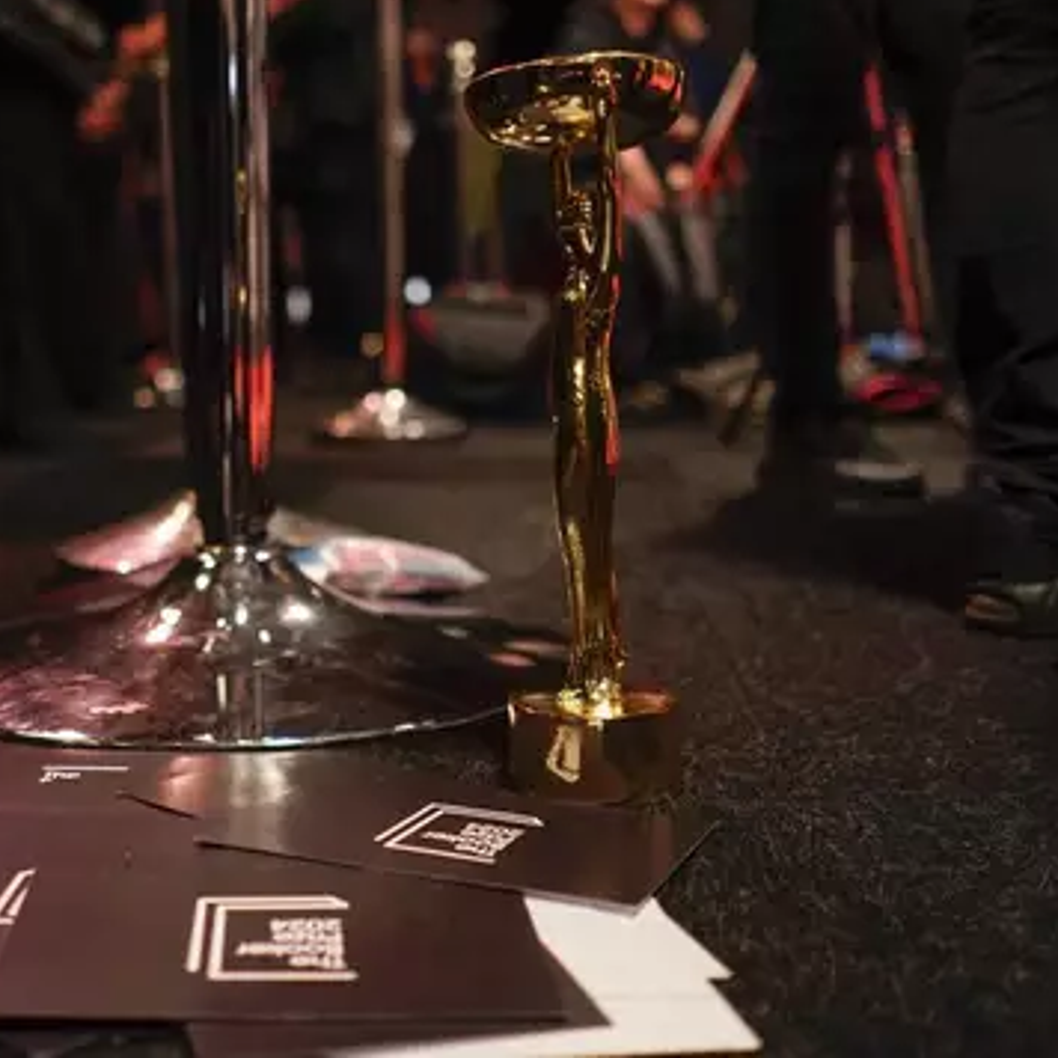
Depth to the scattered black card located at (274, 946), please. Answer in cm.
approximately 104 centimetres
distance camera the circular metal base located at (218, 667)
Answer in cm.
approximately 135 centimetres
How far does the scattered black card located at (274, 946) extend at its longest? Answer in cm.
approximately 22 centimetres
